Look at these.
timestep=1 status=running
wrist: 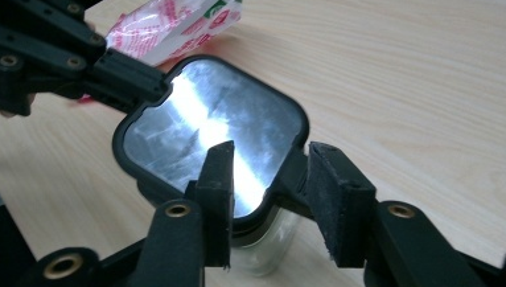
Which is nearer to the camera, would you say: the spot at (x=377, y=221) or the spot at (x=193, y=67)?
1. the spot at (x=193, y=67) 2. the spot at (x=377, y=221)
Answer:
2
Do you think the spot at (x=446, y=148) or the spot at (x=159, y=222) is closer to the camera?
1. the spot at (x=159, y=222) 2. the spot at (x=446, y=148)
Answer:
1
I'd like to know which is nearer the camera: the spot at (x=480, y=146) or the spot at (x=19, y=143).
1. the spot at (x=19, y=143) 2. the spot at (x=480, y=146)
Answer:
2
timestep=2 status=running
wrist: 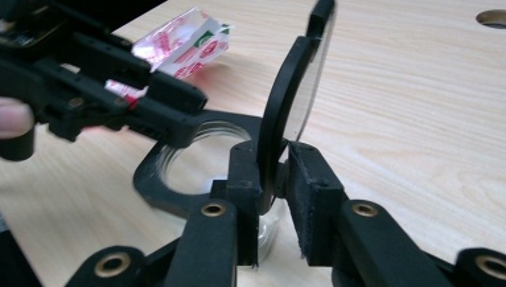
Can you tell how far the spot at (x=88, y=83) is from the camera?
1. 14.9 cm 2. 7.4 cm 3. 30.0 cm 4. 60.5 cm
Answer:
1
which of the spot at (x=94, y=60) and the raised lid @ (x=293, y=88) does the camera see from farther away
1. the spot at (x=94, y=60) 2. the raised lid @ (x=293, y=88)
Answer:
1
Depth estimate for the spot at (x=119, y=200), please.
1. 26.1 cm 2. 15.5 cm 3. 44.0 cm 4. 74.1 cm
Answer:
1
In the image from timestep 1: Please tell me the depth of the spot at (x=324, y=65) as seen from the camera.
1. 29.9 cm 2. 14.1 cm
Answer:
1
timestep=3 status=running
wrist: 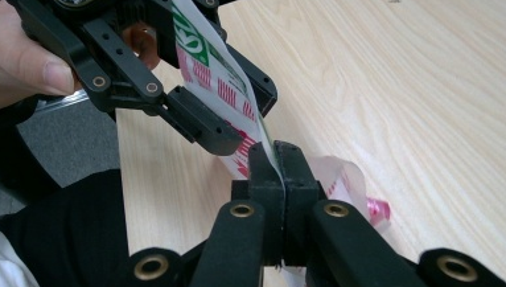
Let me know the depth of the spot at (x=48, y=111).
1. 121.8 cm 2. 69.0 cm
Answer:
1
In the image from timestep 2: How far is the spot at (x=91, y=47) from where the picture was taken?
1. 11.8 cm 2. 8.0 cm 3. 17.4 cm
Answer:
3
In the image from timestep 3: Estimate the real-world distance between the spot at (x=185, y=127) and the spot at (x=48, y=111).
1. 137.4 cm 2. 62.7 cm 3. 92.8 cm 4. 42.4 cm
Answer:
1
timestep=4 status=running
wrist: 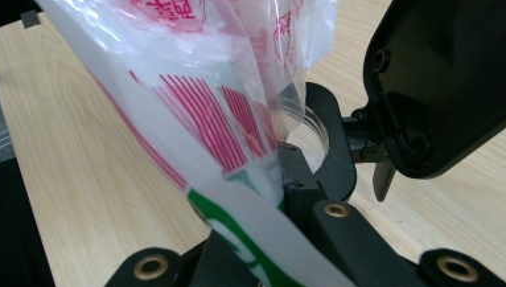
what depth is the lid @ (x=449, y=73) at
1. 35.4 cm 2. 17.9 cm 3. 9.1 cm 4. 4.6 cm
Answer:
3
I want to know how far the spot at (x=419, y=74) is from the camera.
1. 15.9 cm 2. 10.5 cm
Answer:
2
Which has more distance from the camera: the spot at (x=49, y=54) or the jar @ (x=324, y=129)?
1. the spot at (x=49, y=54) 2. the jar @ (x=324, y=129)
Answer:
1
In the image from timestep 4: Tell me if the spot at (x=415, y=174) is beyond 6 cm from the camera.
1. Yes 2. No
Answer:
1
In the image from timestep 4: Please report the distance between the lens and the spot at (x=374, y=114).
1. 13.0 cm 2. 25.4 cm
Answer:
1
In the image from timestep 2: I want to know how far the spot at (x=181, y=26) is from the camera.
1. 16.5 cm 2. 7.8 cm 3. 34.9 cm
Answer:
3
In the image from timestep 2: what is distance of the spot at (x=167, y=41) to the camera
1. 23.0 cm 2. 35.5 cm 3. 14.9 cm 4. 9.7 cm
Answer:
2
